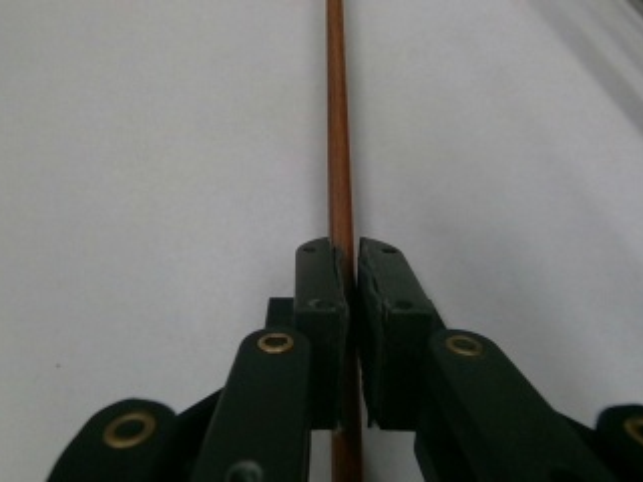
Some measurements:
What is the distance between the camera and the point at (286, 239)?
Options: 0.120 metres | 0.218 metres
0.120 metres
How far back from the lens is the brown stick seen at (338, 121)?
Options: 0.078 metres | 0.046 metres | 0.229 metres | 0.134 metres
0.134 metres
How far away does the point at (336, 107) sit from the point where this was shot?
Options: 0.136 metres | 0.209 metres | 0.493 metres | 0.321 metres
0.136 metres
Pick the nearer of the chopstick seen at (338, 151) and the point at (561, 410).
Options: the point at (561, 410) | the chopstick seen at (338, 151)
the point at (561, 410)
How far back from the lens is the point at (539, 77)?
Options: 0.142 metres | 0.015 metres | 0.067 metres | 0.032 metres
0.142 metres
